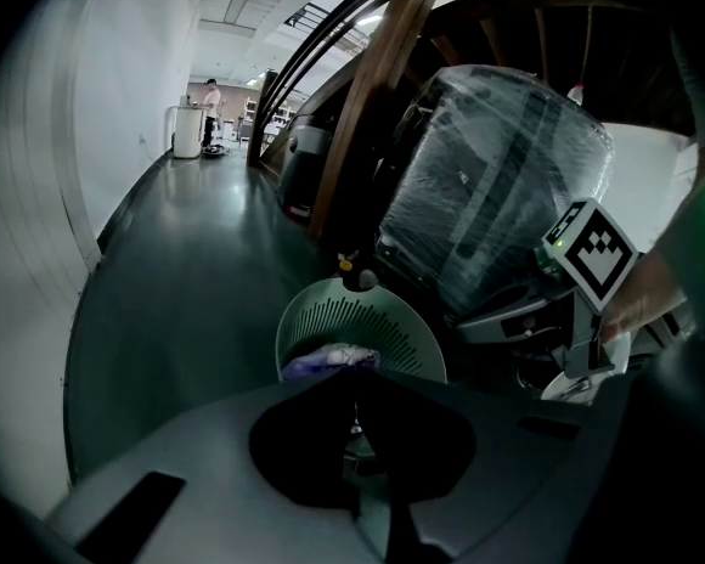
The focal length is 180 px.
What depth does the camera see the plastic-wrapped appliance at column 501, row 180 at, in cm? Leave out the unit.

39.9

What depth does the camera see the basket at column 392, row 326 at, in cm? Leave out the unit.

48.0

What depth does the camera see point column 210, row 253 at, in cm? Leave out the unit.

72.5

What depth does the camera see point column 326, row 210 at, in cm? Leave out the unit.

96.5

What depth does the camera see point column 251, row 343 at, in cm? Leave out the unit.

51.5

